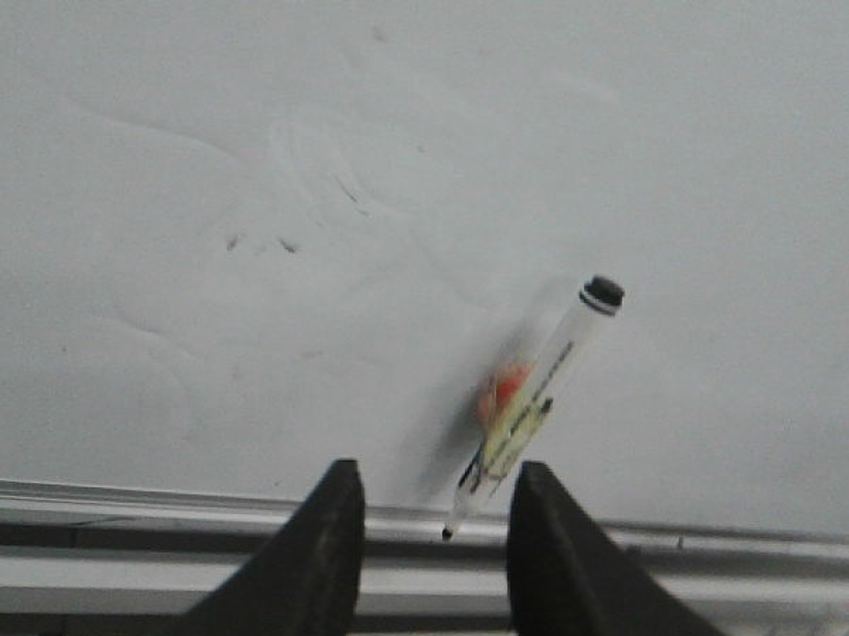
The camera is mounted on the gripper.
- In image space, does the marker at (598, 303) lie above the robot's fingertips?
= yes
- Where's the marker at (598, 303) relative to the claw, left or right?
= right
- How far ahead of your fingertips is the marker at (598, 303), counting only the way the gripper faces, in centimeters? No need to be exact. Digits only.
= 14
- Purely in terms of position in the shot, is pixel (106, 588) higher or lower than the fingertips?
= lower
